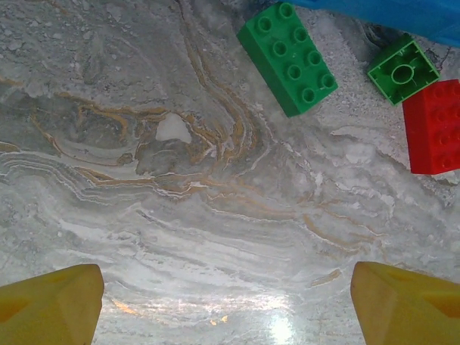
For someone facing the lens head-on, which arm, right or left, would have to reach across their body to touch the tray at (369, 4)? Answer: Right.
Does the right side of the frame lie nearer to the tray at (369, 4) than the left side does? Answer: Yes.
